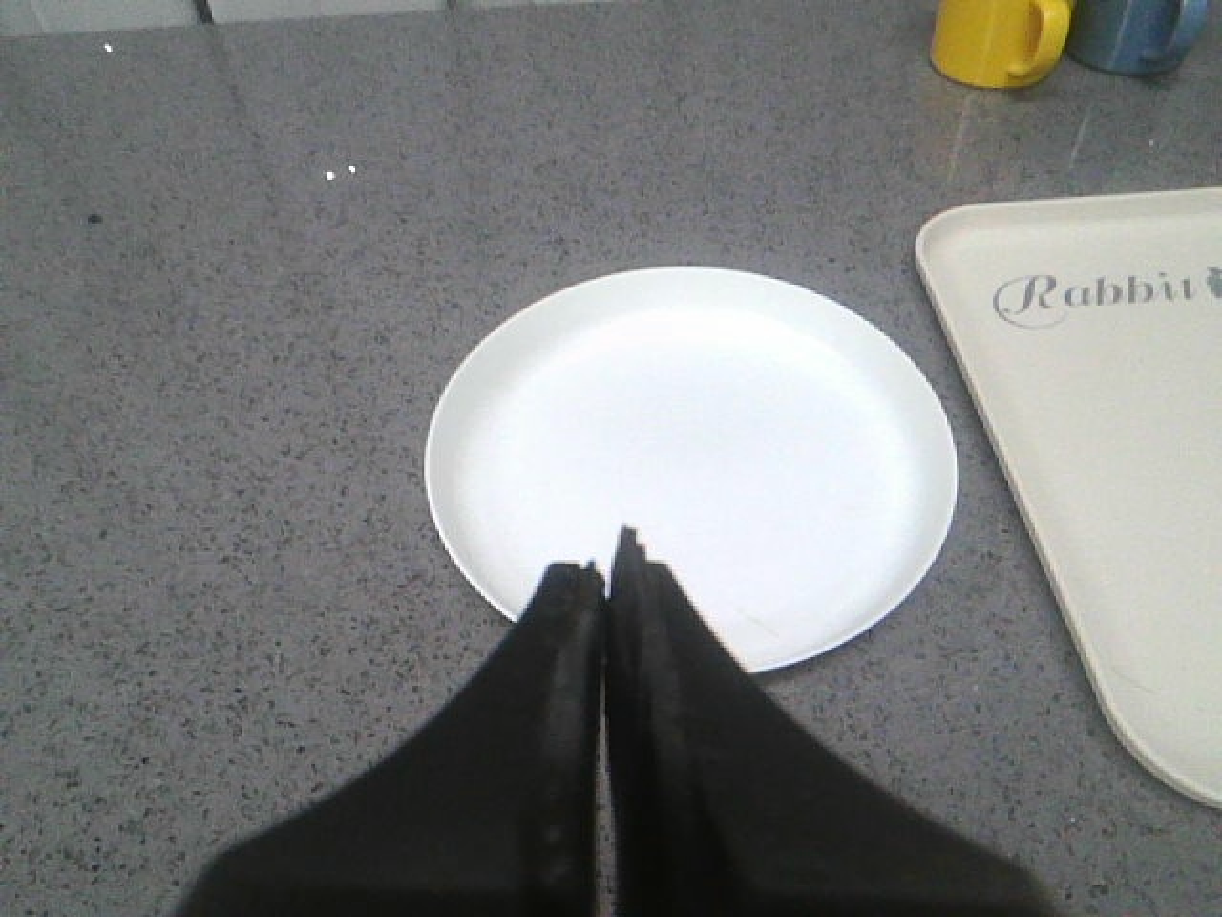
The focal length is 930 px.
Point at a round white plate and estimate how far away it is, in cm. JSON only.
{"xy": [718, 411], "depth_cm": 36.7}
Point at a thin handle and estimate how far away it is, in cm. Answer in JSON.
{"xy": [1054, 33], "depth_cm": 46.9}
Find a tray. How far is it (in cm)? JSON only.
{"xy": [1079, 304], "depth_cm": 39.0}
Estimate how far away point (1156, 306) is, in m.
0.39
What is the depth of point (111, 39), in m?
0.61
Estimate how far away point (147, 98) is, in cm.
55.4
